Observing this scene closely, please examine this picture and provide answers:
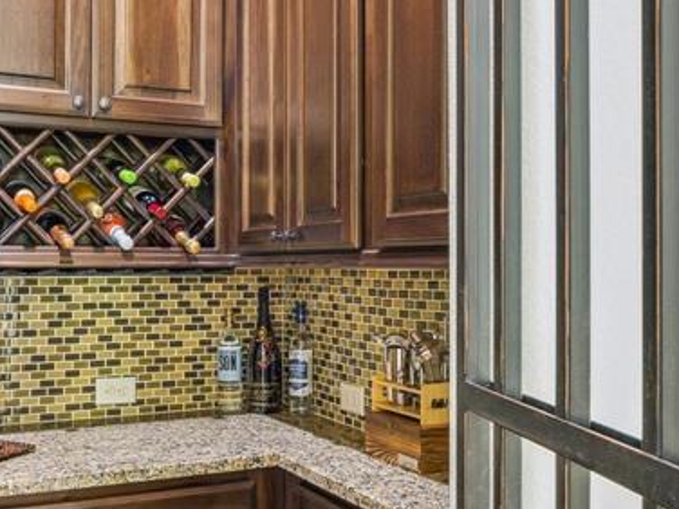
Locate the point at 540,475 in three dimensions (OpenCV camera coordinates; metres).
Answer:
(0.22, 0.25, 1.01)

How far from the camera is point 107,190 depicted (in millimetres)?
2574

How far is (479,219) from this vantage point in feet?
3.56

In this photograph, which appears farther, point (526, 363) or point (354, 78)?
point (354, 78)

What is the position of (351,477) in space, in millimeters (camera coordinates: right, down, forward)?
(20, 522, 2031)

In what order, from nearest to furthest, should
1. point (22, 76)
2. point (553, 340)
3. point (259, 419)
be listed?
point (553, 340) < point (22, 76) < point (259, 419)

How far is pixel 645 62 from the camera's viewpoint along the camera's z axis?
0.76 metres

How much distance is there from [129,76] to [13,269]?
663 mm

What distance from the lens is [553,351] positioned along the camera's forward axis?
103cm

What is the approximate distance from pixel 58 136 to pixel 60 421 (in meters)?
0.90

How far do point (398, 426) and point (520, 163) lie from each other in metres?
1.31

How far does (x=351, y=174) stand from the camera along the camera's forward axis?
2049 millimetres

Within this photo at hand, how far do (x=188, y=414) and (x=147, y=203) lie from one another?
0.75 meters

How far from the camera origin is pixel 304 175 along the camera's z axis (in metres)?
2.27

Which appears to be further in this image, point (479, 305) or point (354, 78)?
point (354, 78)

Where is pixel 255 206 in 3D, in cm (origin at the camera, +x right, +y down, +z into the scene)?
(-26, -14, 254)

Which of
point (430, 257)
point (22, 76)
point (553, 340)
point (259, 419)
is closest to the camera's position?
point (553, 340)

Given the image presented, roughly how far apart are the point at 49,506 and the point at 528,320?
59.0 inches

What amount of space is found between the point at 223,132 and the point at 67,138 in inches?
18.7

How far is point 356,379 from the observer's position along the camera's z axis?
264 cm

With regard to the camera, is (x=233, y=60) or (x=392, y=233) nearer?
(x=392, y=233)

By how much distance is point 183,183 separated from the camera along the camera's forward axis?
260cm

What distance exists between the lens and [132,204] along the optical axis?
2.56 meters
